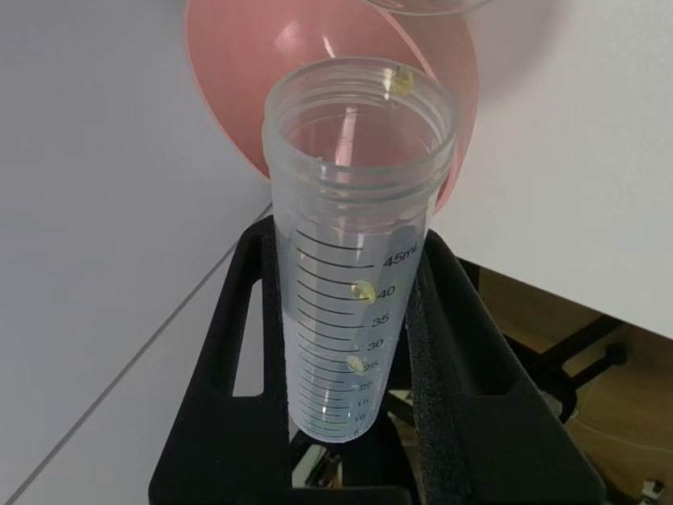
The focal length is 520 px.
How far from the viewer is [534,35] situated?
0.239 m

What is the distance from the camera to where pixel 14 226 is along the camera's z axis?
27.5cm

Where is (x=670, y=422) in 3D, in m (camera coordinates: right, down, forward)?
(1.012, 0.517, 1.641)

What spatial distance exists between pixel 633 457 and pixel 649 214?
1.999 meters

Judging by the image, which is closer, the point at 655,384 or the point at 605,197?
the point at 605,197

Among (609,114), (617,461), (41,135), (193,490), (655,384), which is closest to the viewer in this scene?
(193,490)

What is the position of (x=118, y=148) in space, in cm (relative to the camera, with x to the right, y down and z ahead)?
(-13.7, -6.5, 31.6)

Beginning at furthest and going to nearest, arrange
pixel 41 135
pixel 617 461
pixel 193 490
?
pixel 617 461, pixel 41 135, pixel 193 490

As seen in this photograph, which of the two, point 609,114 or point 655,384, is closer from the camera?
point 609,114

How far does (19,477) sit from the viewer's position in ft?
1.084

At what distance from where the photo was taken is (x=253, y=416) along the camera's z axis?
7.6 cm

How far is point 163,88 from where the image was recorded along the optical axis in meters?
0.330

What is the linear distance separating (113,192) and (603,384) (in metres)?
1.751

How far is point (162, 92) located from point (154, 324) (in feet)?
0.571

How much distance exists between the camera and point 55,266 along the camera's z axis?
0.305 meters

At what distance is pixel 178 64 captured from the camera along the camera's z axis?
1.096 feet

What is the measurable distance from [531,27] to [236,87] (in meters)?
0.151

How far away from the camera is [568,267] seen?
1.107 ft

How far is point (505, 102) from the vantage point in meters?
0.274

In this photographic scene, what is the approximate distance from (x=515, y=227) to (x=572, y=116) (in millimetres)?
94

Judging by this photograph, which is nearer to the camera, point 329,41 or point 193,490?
point 193,490

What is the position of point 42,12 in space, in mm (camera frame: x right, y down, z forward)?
(-149, -122, 252)

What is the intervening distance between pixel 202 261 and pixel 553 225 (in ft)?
0.848
